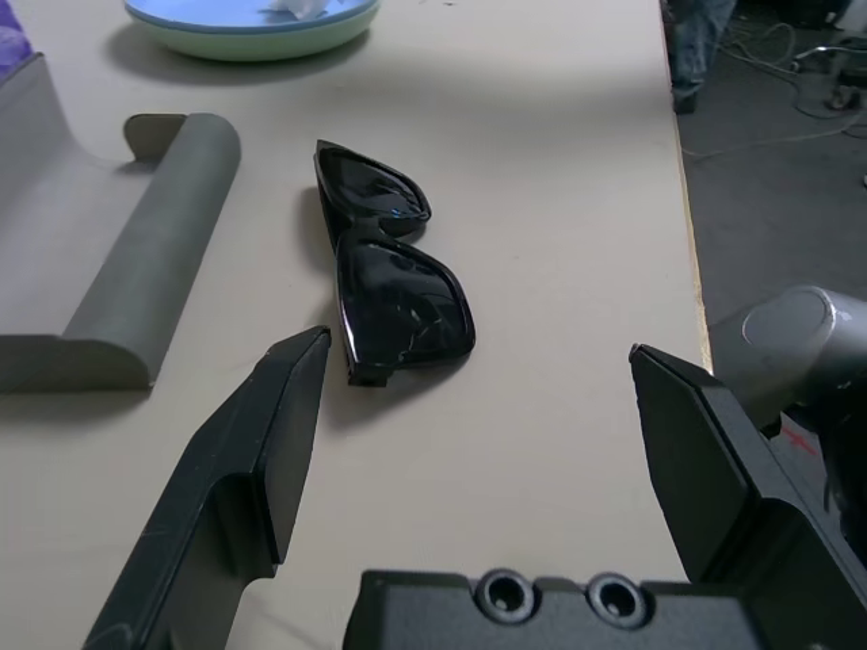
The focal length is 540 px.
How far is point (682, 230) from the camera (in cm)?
26.1
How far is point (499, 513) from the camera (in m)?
0.162
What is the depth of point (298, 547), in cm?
15.2
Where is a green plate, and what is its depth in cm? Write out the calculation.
Position in the image: (256, 49)
Endpoints: (148, 31), (366, 31)
Span in the image = 366 − 148 = 218 px
Actual span ≈ 15.1 cm
Distance = focal length × actual span ÷ span in the image = 540 × 15.1 ÷ 218 = 37.4 cm
